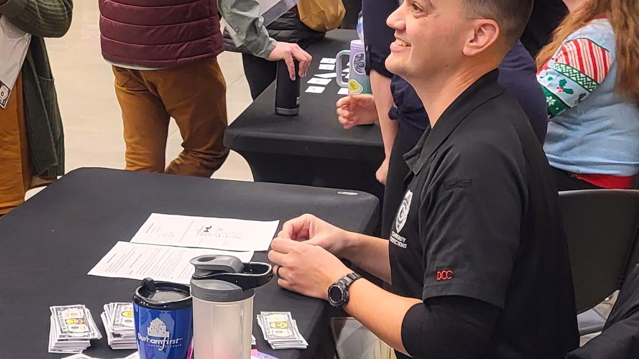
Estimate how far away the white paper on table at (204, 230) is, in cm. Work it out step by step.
Opposite edges: (139, 229), (274, 237)
Real size ≈ 26.8 cm
Apparent size = √((274 - 139)² + (237 - 229)²) = 135 px
Focal length ≈ 960 px
Depth = focal length · real size / apparent size = 960 · 26.8 / 135 = 190.6 cm
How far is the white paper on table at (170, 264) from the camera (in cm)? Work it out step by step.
Opposite edges: (89, 273), (252, 251)
Real size ≈ 29.8 cm
Apparent size = √((252 - 89)² + (273 - 251)²) = 164 px
Depth = focal length · real size / apparent size = 960 · 29.8 / 164 = 174.4 cm
